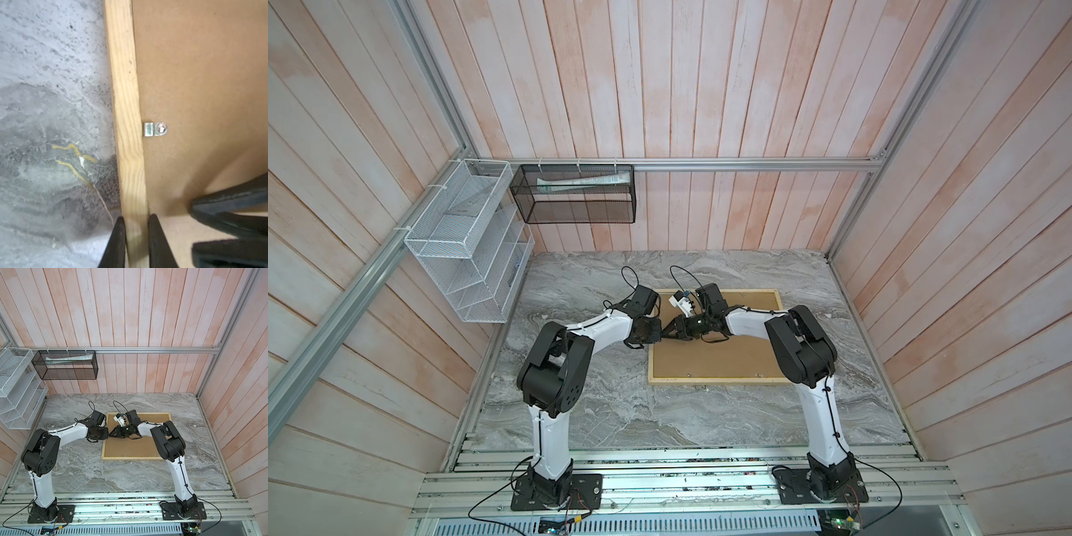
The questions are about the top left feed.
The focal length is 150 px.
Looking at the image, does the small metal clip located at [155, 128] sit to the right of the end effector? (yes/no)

Yes.

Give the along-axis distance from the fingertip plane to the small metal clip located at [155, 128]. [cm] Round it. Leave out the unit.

3

